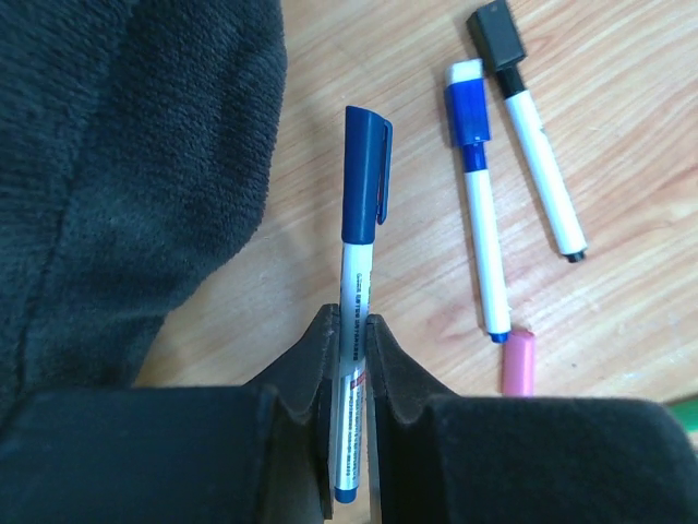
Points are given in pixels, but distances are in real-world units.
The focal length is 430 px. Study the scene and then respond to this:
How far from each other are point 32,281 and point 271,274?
9.9 cm

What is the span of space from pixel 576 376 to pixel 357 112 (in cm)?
15.0

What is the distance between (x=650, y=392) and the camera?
0.191 metres

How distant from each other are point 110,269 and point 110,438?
0.255 ft

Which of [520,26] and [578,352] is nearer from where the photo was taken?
[520,26]

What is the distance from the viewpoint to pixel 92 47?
0.237ft

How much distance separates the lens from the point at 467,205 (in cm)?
17.5

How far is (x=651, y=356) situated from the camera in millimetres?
188

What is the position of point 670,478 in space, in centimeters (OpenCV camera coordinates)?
(2.3, 1.6, 3.1)

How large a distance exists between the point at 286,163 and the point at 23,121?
0.108 meters

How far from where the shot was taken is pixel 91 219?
8.7 cm

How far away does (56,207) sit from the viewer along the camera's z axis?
8.0cm

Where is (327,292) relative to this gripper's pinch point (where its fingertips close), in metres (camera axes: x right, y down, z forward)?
(-0.011, -0.008, 0.031)

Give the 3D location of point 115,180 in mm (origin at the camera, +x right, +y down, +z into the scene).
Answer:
(-48, -17, 85)

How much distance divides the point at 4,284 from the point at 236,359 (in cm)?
11.2

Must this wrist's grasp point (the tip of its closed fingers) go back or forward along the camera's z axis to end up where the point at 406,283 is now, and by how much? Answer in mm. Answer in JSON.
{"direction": "forward", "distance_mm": 31}

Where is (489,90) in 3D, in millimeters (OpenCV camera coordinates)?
(53, -70, 168)

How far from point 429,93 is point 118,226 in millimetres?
126

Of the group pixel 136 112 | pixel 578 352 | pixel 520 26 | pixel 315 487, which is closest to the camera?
pixel 315 487

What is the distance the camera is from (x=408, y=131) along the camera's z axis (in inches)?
6.70

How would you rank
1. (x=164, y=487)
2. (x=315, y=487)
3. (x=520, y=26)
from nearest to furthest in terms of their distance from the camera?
(x=164, y=487) < (x=315, y=487) < (x=520, y=26)

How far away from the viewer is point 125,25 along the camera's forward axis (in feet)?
0.249

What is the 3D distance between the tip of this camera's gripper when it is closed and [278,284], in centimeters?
4.5

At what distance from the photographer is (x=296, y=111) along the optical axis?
16.8 centimetres

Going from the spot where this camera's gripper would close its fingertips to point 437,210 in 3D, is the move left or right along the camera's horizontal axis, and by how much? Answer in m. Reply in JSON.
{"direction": "right", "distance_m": 0.034}

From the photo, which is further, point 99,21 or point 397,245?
point 397,245
